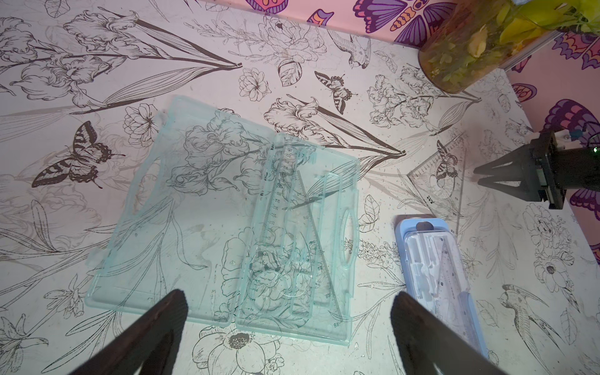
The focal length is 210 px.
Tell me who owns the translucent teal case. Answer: Can't tell from the photo
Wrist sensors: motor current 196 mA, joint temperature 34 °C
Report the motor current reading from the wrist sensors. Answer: The motor current reads 196 mA.
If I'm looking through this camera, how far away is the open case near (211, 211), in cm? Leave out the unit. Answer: 27.8
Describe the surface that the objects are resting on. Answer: A pale tabletop with flower and butterfly drawings
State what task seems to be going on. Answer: Clear drawing tools seem to be getting packed into or taken out of a case.
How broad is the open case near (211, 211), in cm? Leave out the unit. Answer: 31.7
